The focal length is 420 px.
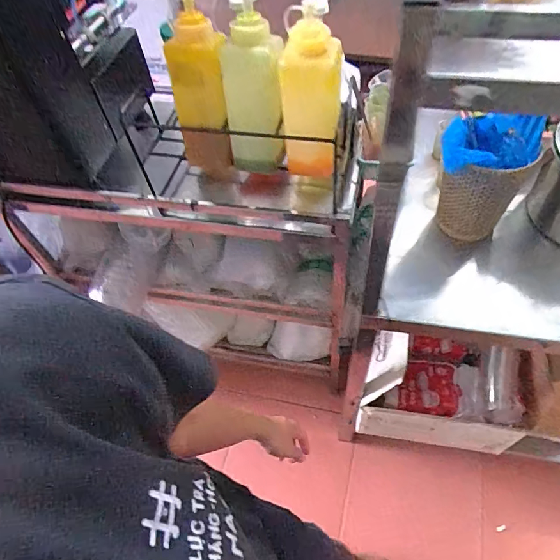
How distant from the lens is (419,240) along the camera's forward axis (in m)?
0.77

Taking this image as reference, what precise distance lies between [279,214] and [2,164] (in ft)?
1.91

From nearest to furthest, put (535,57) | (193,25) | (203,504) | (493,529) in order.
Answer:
1. (203,504)
2. (535,57)
3. (193,25)
4. (493,529)

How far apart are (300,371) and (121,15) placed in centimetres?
102.3

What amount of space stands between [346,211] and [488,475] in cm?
99.5

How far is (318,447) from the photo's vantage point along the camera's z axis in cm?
133.2

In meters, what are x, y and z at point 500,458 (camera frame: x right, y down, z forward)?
(0.687, 0.556, 1.232)

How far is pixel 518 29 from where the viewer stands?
0.33 meters

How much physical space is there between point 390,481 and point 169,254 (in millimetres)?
955

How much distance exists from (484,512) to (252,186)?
1125 millimetres

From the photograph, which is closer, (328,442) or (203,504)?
(203,504)

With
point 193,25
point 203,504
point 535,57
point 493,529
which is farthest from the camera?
point 493,529

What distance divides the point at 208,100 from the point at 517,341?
61.7cm

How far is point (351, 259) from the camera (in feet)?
3.12

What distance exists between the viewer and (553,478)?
1198mm

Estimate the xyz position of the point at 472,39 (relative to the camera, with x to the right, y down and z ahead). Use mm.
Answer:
(154, -191, 339)

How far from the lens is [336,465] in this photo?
51.27 inches

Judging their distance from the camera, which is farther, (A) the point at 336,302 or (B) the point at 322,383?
(B) the point at 322,383

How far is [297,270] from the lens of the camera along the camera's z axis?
1.02 metres

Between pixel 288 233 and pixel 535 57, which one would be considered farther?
pixel 288 233

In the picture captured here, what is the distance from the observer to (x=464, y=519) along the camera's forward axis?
115.2 centimetres

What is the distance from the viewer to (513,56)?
1.184ft

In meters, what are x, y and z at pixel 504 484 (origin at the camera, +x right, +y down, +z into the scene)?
(0.684, 0.622, 1.201)
